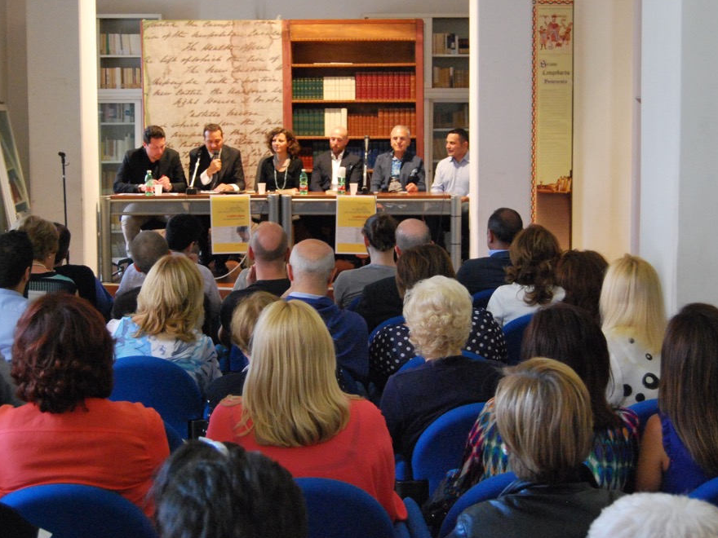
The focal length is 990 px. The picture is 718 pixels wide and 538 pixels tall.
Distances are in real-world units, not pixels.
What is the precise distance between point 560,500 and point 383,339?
1936 millimetres

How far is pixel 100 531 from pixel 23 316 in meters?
0.61

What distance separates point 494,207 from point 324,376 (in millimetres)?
6089

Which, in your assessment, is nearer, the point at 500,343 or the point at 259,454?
the point at 259,454

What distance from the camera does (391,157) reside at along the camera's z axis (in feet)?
30.8

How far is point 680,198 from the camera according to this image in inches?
182

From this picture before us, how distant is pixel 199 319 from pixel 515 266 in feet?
4.98

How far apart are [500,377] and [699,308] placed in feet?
2.29

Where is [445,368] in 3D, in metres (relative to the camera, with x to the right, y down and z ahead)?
(0.26, 0.30, 2.98)

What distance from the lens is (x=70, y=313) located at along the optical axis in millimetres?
2318

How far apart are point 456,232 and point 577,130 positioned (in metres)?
2.55

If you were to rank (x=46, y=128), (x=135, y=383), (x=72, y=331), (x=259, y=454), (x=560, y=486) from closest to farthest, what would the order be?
1. (x=259, y=454)
2. (x=560, y=486)
3. (x=72, y=331)
4. (x=135, y=383)
5. (x=46, y=128)

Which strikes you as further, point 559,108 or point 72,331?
point 559,108

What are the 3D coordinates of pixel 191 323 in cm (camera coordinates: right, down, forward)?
(-61, 20, 356)

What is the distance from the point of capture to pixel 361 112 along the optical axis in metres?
10.9

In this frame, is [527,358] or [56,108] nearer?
[527,358]

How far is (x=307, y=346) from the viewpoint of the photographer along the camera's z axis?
238cm

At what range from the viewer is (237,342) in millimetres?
3392

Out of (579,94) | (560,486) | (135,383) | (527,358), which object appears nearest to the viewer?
(560,486)

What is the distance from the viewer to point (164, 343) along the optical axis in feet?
11.5

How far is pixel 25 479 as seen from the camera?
222cm

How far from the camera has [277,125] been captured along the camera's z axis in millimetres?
10609

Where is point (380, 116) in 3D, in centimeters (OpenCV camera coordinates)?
(23, -166, 1080)
